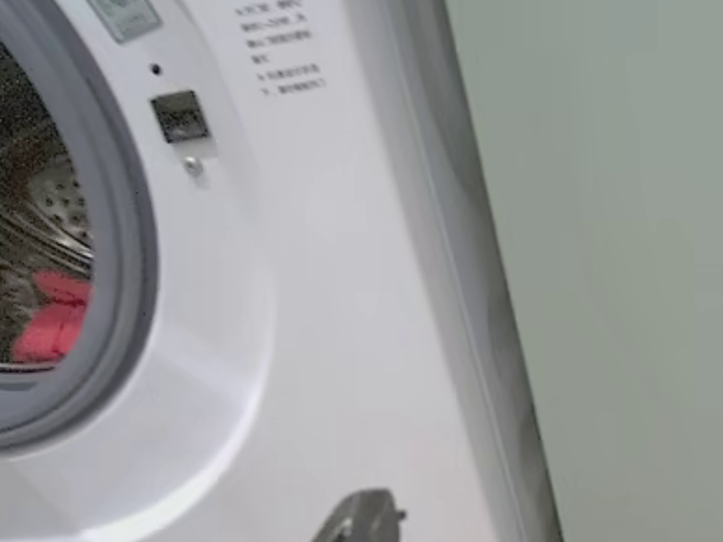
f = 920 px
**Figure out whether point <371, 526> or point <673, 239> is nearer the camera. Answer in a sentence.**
Of point <673, 239> and point <371, 526>, the one in front from the camera's view is point <371, 526>.

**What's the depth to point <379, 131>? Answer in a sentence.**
Point <379, 131> sits 42.8 cm from the camera.

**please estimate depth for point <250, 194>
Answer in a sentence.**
In this image, the depth of point <250, 194> is roughly 47.4 cm.

